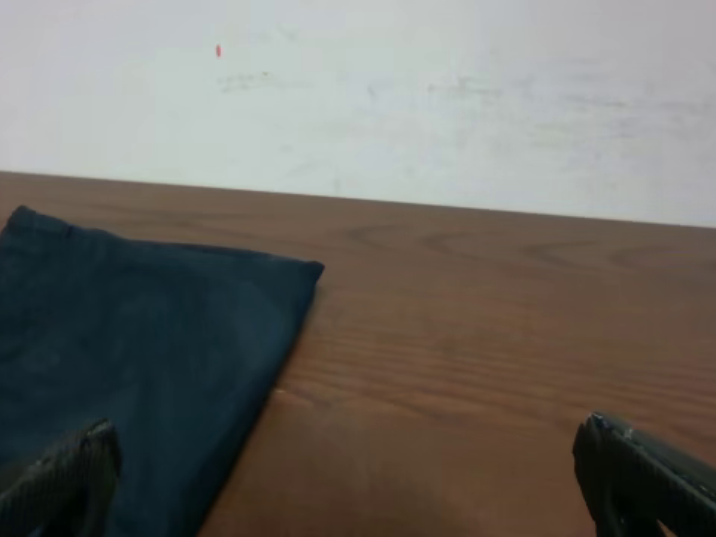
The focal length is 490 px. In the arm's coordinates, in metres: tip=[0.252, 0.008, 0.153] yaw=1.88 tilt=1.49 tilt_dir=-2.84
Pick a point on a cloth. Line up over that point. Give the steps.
Cloth: pixel (96, 327)
Where the gripper would land: below the image
Offset right in the image ≈ -0.162 m
Offset up in the image ≈ 0.196 m
Image right, in the arm's axes = (cos(yaw), sin(yaw)) = (cos(1.88), sin(1.88)) = (-0.304, 0.953)
Image up, in the arm's axes = (-sin(yaw), cos(yaw)) = (-0.953, -0.304)
Move = offset right × image right + offset up × image up = -0.162 × (-0.304, 0.953) + 0.196 × (-0.953, -0.304) = (-0.138, -0.214) m
Target = tip + move = (0.252, 0.008) + (-0.138, -0.214) = (0.114, -0.206) m
Length of the move = √((-0.138)² + (-0.214)²) = 0.255 m
Lined up before moving (within 0.02 m)? 0.255 ≥ 0.02, so no
